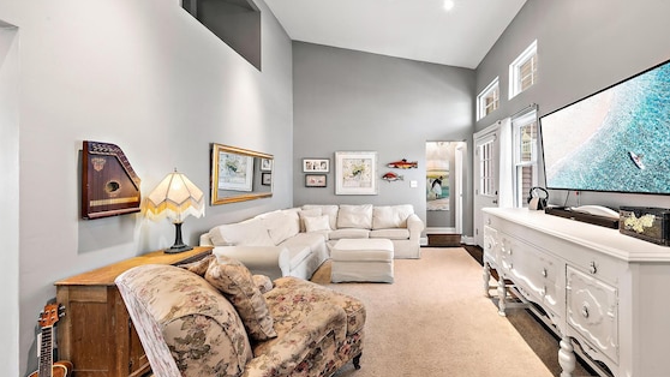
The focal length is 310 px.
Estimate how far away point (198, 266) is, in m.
1.528
